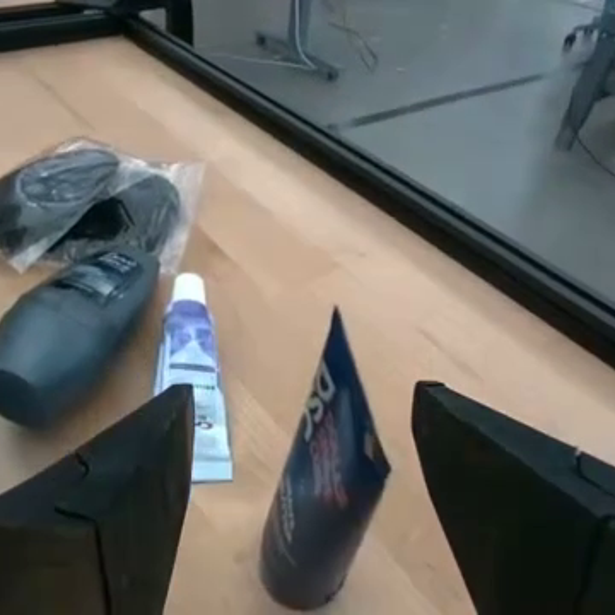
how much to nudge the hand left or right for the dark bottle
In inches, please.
left 3.3
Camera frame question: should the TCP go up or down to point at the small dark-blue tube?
down
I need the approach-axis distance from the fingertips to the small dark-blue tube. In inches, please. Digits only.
0.6
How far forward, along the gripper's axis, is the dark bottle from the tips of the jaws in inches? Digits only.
3.8
